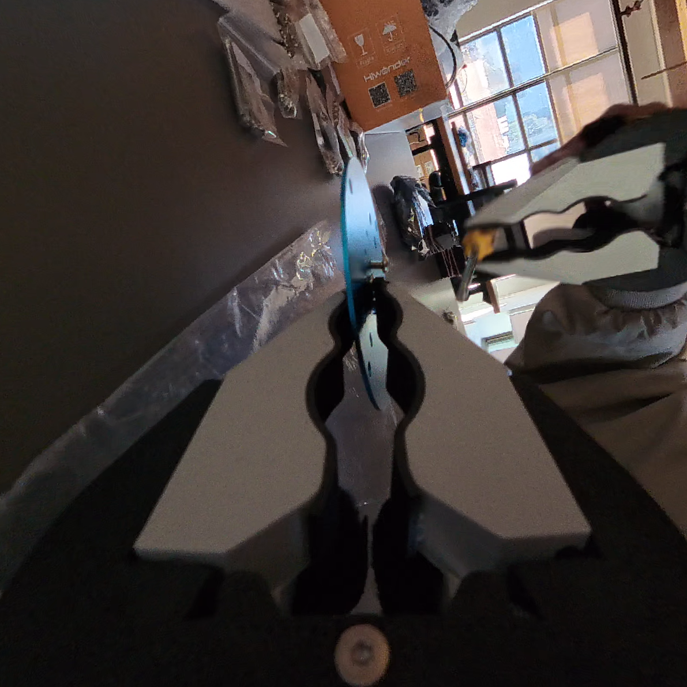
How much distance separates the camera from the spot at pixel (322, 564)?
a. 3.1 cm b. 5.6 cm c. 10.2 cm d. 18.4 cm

d.

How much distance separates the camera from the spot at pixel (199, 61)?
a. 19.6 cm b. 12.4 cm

a.

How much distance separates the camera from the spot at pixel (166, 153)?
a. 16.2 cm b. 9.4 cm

a.

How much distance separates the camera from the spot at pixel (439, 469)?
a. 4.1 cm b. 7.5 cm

b.

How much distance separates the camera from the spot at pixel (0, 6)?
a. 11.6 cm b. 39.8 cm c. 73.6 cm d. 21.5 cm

a.

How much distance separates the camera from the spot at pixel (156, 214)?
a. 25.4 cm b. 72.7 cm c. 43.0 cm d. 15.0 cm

d.

